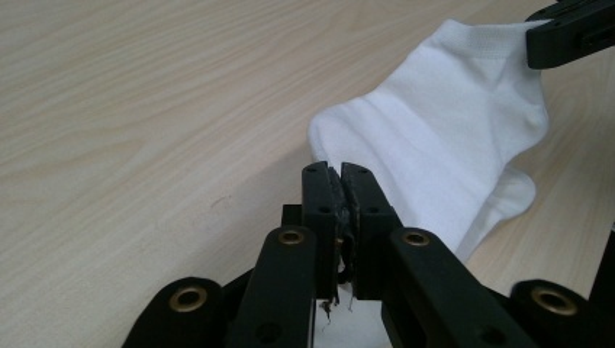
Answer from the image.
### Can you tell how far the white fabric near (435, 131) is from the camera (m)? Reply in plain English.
The white fabric near (435, 131) sits about 0.165m away.

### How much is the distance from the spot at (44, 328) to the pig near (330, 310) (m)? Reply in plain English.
I can't spot any pig.

